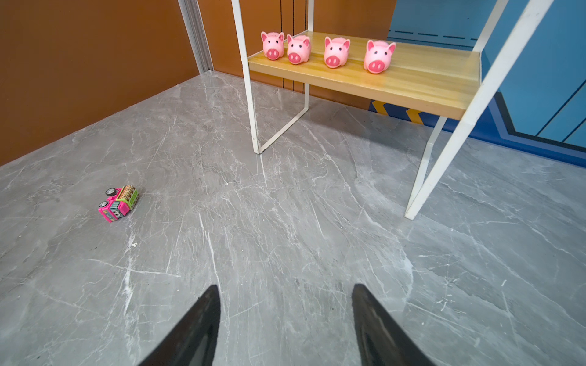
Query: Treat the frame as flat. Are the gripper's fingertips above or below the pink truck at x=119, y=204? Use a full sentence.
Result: In the frame, the gripper's fingertips are below the pink truck at x=119, y=204.
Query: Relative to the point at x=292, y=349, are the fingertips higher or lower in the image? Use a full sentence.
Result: In the image, the fingertips appear higher than the point at x=292, y=349.
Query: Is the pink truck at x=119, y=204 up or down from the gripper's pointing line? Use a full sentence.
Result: To aim directly at the pink truck at x=119, y=204, the end effector must shift, in its own frame, down.
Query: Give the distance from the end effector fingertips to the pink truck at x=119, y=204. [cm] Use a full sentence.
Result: The distance from the fingertips to the pink truck at x=119, y=204 is 32.9 cm.
